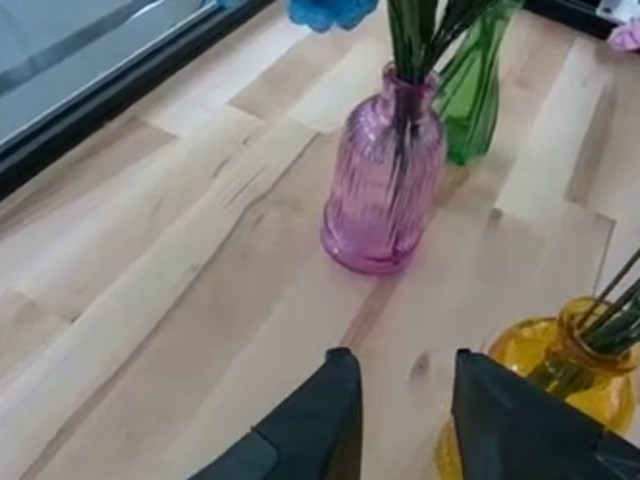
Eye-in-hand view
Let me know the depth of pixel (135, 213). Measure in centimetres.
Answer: 40.8 centimetres.
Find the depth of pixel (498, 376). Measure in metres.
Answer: 0.091 metres.
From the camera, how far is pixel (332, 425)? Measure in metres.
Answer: 0.075 metres.
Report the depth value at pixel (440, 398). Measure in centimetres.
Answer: 34.3 centimetres.
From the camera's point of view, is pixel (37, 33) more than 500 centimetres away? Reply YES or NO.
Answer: NO.
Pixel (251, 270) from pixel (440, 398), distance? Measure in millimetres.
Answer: 137 millimetres.
